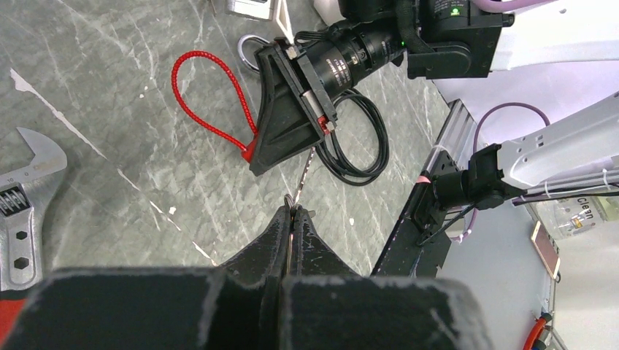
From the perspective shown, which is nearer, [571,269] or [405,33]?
[405,33]

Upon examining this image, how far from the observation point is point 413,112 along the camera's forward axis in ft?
2.040

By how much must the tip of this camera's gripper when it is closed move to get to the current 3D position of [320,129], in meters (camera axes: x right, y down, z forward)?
(0.017, -0.064, 0.159)

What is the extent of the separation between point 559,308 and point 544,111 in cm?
108.4

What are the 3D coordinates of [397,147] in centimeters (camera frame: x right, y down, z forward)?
(15.9, -5.2, 56.4)

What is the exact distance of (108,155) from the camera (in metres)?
0.291

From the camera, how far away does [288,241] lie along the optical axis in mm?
100

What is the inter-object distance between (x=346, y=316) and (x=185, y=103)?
0.359 m

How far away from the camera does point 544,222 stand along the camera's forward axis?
2.915 feet

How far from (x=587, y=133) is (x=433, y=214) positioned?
9.77 inches

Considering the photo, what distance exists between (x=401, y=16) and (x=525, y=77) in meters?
0.540

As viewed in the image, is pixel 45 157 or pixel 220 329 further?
pixel 45 157

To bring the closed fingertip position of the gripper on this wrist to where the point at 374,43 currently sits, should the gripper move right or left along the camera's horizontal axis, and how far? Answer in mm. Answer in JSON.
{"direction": "right", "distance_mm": 68}

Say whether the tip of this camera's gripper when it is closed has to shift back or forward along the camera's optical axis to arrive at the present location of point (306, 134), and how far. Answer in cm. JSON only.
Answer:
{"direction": "forward", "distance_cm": 17.2}

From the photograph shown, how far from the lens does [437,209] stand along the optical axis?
56.9 centimetres

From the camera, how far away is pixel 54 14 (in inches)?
11.48

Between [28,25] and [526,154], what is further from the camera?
[526,154]

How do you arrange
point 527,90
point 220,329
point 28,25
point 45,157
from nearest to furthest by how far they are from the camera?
point 220,329
point 45,157
point 28,25
point 527,90

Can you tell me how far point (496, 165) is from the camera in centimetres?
47.6

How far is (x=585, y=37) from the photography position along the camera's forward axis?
25.6 cm

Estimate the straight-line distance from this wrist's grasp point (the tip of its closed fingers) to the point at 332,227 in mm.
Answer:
289

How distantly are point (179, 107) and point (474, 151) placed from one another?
2.118ft

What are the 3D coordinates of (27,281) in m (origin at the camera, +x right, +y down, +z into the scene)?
(-0.208, 0.078, 0.231)

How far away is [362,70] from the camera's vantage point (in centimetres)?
30.8

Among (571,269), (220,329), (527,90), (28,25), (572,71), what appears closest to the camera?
(220,329)

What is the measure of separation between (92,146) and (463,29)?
0.342m

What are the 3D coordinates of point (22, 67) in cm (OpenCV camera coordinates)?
(-24.6, -9.4, 26.8)
